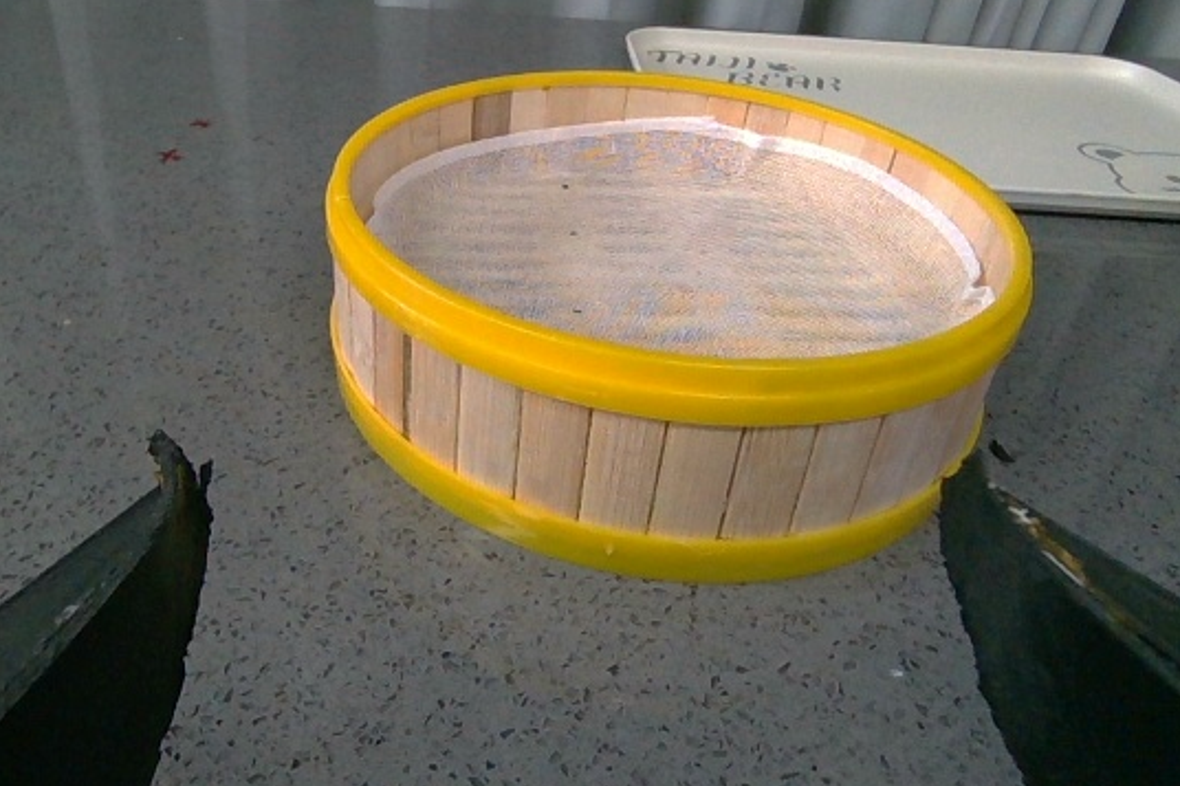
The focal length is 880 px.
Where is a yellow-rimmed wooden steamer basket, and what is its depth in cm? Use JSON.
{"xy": [593, 450], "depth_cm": 21.1}
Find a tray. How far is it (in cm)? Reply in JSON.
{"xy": [1088, 135], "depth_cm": 54.7}
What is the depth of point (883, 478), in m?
0.223
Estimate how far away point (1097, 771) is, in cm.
7.8
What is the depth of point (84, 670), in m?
0.074
